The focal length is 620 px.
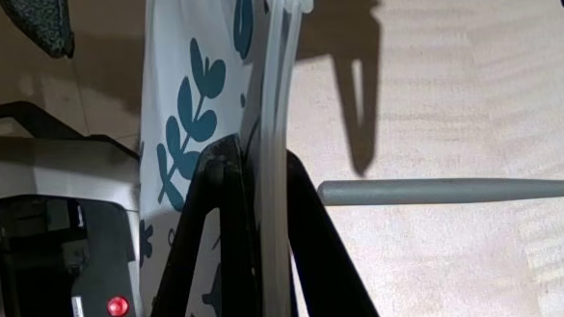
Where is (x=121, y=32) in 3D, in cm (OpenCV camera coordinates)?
(-29.8, -23.4, 113.8)

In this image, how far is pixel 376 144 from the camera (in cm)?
29.3

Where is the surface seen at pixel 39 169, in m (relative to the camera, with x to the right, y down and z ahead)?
(-0.327, 0.013, 0.806)

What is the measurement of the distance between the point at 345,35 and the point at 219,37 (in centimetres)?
17.1

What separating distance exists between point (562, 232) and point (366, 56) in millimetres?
115

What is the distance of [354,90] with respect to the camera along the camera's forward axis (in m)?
0.299

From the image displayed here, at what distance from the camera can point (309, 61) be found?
11.88 inches

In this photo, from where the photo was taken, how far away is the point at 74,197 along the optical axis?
80.1cm

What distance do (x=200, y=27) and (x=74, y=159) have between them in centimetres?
70.9

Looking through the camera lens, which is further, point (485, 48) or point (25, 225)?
point (25, 225)

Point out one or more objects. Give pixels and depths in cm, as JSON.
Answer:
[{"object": "grey toothbrush", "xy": [499, 191], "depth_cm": 28.9}]

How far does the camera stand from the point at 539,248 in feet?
0.946

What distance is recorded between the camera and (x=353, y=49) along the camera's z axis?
0.997ft

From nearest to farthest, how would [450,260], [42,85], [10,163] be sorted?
[450,260] → [10,163] → [42,85]

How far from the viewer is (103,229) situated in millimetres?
810

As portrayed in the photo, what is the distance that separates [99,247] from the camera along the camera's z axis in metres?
0.806

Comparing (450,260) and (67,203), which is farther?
(67,203)

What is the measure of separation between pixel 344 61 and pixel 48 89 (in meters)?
0.927
